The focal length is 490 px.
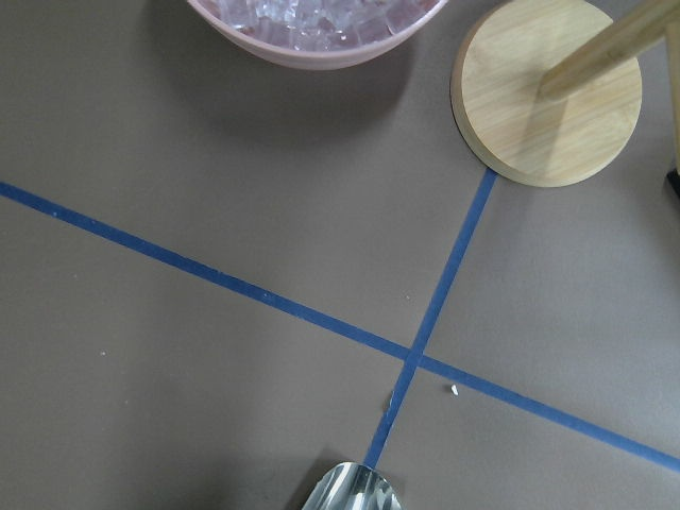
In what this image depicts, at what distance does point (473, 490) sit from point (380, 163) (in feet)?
0.855

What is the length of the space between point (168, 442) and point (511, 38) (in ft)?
1.303

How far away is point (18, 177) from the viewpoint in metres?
0.358

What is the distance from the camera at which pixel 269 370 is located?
368 millimetres

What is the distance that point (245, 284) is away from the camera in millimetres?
368

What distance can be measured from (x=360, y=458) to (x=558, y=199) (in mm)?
252

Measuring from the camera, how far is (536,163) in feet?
1.228

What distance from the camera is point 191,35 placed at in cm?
37.0

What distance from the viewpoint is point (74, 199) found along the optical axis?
360mm

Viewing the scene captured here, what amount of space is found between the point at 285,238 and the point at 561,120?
0.752 feet

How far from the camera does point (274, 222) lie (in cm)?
37.1

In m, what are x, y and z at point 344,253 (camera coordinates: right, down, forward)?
(0.003, 0.000, 0.374)

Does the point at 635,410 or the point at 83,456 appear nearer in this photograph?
the point at 83,456

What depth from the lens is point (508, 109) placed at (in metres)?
0.373

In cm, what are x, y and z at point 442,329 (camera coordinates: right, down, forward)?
(7.8, 5.9, 37.8)

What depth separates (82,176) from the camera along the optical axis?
361 millimetres

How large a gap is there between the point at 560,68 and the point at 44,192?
1.255 ft

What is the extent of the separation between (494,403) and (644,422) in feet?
0.404

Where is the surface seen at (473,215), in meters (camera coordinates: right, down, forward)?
(0.103, -0.030, 0.382)
